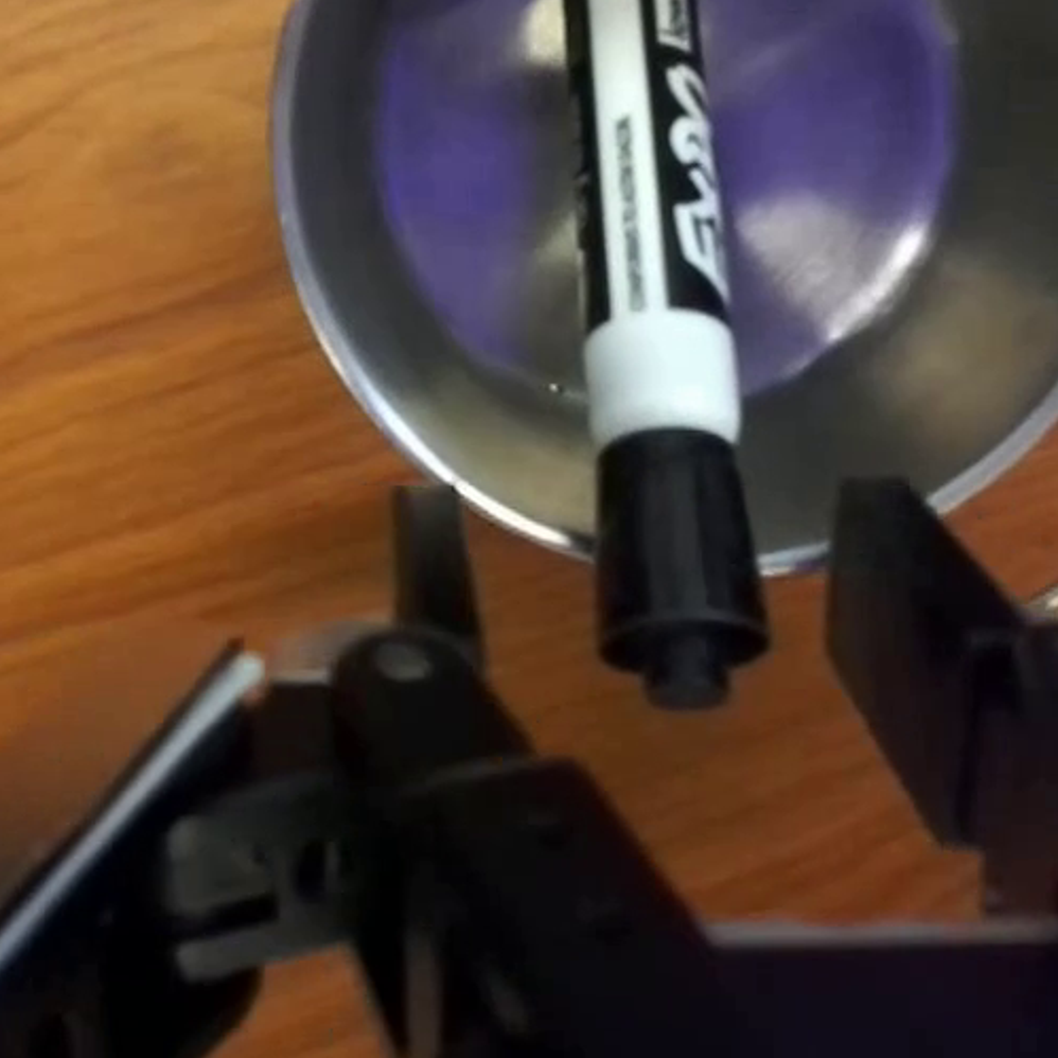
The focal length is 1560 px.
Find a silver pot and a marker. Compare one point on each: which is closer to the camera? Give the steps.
Silver pot: pixel (933, 37), depth: about 20.5 cm
Marker: pixel (679, 562), depth: about 14.6 cm
Depths: 14.6 < 20.5
Closer: marker
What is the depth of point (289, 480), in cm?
25.5
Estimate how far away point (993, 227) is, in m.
0.20
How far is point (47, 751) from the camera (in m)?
0.11
